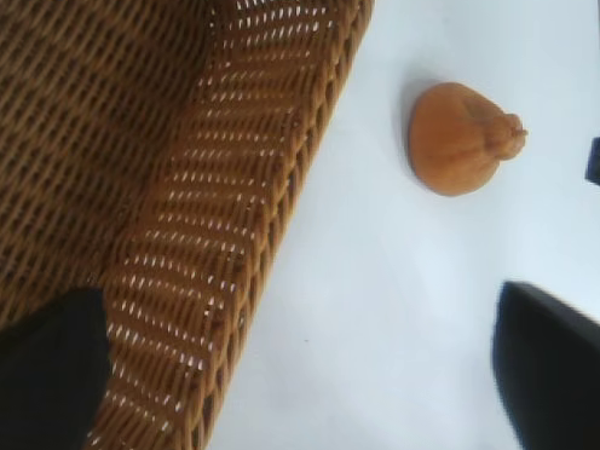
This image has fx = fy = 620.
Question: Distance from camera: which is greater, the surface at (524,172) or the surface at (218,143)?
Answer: the surface at (524,172)

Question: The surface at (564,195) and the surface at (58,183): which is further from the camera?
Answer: the surface at (564,195)

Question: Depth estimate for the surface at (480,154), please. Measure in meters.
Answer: around 0.435 m

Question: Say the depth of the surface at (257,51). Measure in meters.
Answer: around 0.312 m

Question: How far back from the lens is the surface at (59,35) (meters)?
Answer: around 0.276 m

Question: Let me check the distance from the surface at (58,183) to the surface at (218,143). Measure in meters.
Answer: around 0.073 m

